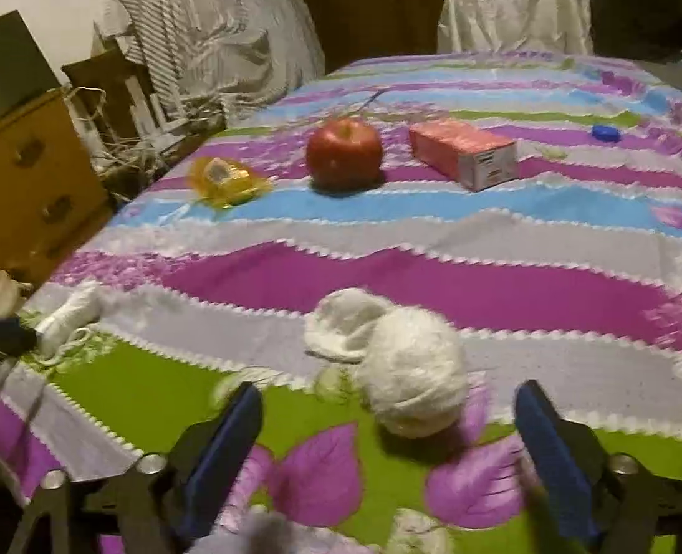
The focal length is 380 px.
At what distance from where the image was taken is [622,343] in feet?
0.492

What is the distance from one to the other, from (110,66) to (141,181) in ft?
2.283

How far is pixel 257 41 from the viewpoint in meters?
1.517

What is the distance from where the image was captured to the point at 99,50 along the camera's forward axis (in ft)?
4.069

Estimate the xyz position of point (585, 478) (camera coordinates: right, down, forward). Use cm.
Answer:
(5.0, 4.3, 6.0)

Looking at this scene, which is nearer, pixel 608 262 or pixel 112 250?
pixel 608 262

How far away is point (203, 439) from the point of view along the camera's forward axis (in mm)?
86

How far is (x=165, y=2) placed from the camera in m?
1.201

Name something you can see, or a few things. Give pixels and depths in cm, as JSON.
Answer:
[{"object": "table", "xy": [608, 257], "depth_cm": 20.5}, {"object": "apple", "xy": [344, 152], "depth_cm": 36.2}, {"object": "crumpled white tissue wad", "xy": [414, 369], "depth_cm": 12.4}]

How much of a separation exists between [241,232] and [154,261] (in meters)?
0.093

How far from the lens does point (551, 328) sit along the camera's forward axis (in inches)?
6.72

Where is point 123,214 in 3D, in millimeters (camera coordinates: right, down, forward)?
(-323, -91, 497)

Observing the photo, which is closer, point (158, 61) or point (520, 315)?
point (520, 315)

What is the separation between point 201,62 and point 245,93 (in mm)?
248

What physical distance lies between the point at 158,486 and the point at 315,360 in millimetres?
127

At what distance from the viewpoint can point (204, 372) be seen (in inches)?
8.02

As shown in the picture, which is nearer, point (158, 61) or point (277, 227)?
point (277, 227)

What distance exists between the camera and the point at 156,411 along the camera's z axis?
18.7 cm
